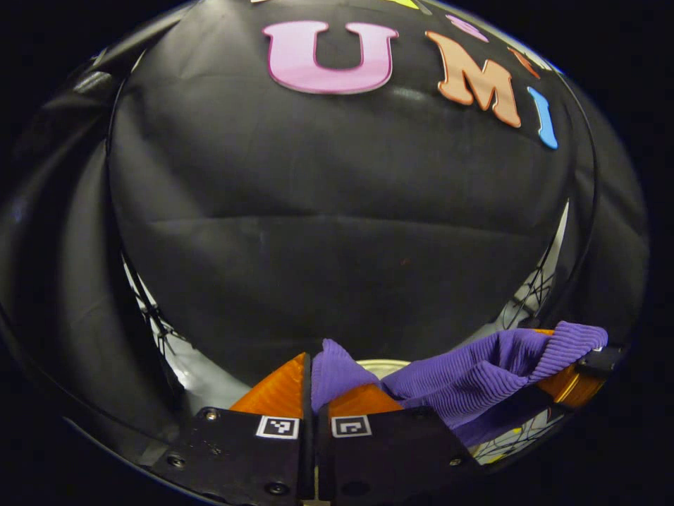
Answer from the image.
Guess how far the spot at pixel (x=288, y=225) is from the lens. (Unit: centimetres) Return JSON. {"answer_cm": 38.1}
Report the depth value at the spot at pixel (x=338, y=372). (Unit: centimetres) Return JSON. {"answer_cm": 10.8}
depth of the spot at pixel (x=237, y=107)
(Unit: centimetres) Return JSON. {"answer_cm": 29.7}
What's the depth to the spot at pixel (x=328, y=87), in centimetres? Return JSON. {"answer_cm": 31.2}
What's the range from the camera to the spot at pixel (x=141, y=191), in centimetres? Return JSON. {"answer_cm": 30.6}
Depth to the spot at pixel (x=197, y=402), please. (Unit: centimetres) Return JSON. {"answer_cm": 48.1}
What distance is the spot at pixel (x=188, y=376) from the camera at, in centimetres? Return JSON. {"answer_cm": 55.8}
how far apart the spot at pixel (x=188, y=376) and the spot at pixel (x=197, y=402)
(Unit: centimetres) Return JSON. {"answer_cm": 12.3}
